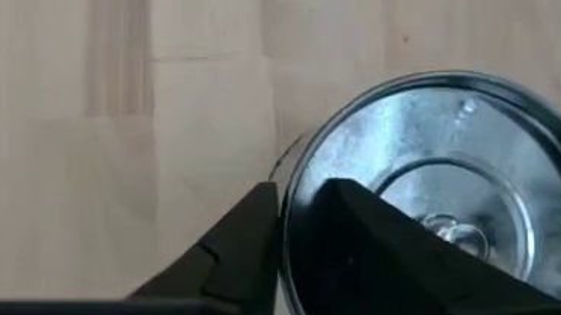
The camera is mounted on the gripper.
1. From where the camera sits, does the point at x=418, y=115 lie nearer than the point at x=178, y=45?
yes
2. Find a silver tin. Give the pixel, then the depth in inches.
x=453, y=213, 4 inches
